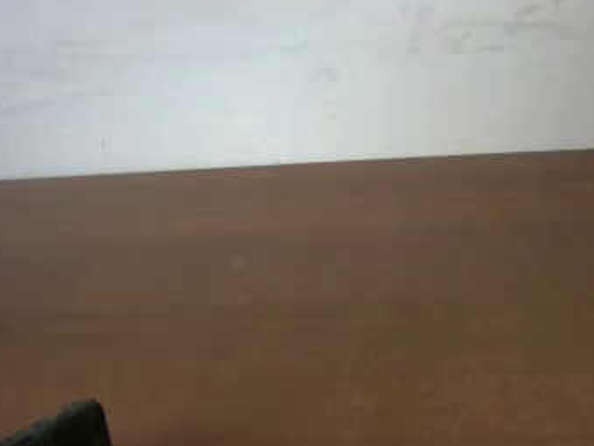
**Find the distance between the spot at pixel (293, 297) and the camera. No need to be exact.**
424 mm

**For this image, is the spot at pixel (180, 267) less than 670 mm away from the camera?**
yes

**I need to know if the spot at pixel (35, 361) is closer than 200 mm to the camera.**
no

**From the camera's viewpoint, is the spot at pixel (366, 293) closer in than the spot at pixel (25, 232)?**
yes

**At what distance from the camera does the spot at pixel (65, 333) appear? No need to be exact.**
429 mm

